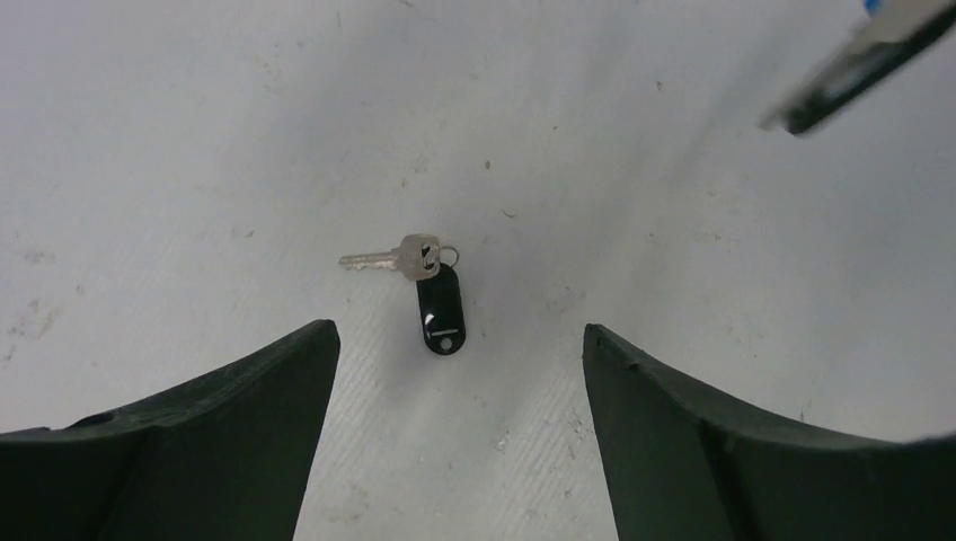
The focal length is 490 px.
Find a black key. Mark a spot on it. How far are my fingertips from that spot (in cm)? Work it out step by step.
Where the fingertips would meet: pixel (458, 332), depth ≈ 14.9 cm
Black key: pixel (440, 293), depth ≈ 25.8 cm
Forward = object depth − fingertip depth = 25.8 − 14.9 = 10.9 cm
Right of the fingertips ≈ -1.3 cm
Down from the fingertips ≈ -0.8 cm
Straight-line distance = √(forward² + right² + down²) = √(10.9² + (-1.3)² + (-0.8)²) = 11.0 cm
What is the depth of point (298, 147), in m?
0.262
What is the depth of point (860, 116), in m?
0.275
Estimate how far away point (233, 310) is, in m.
0.257
